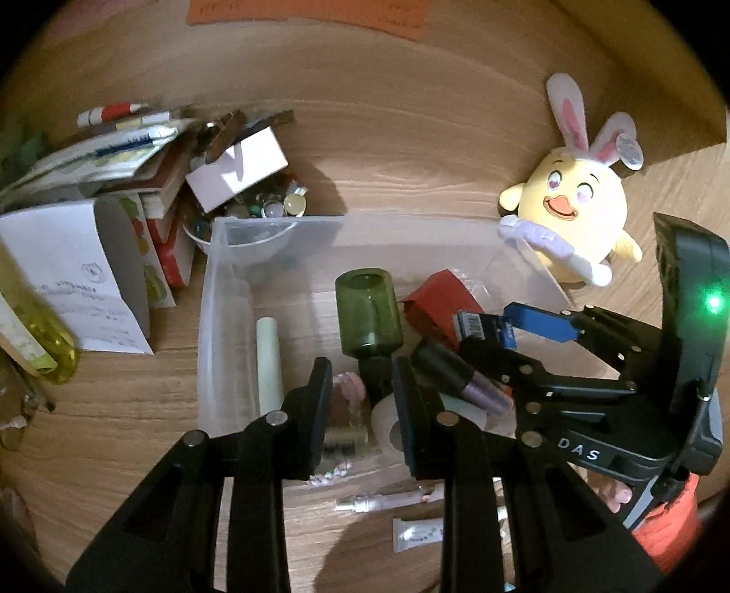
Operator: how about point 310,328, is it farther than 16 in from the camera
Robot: No
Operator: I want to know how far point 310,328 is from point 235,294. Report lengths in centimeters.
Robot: 6.3 cm
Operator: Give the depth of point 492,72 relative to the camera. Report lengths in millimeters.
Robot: 209 mm
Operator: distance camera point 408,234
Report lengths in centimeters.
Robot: 21.1 cm
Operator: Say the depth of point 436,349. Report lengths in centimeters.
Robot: 18.5 cm
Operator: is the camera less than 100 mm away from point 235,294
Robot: No
